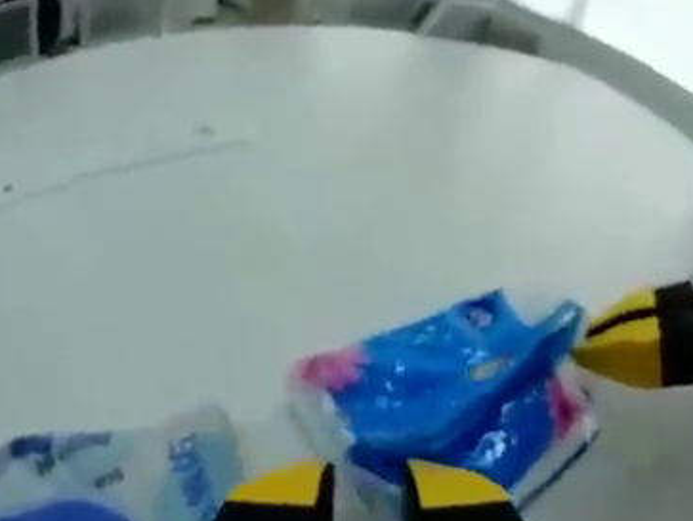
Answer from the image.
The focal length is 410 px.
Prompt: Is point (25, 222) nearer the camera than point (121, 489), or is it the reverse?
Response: Point (121, 489)

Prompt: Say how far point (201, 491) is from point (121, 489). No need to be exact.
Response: About 3 cm

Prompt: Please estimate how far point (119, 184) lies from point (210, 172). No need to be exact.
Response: About 8 cm

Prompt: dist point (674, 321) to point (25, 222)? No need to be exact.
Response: About 40 cm

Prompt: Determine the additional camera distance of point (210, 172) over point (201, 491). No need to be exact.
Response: About 18 cm

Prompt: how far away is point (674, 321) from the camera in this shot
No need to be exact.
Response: About 13 cm

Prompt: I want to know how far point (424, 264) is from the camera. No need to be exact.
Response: About 25 cm

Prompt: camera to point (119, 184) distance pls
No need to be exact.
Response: About 28 cm

